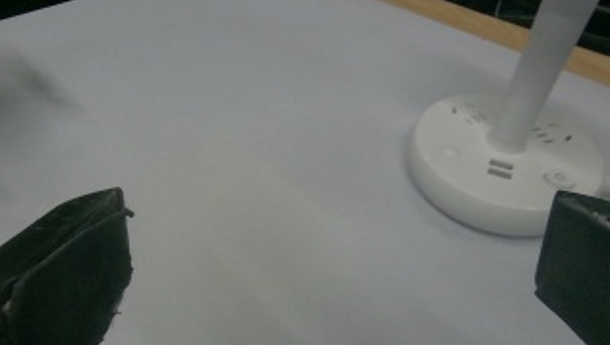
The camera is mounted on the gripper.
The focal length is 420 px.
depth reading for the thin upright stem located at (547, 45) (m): 0.223
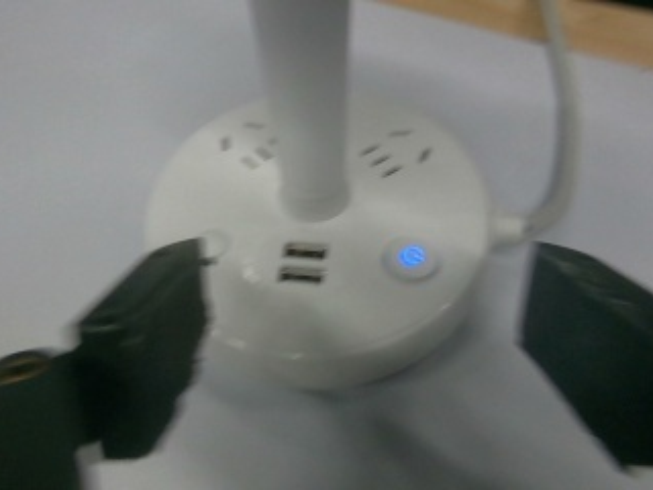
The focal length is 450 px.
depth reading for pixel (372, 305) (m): 0.128
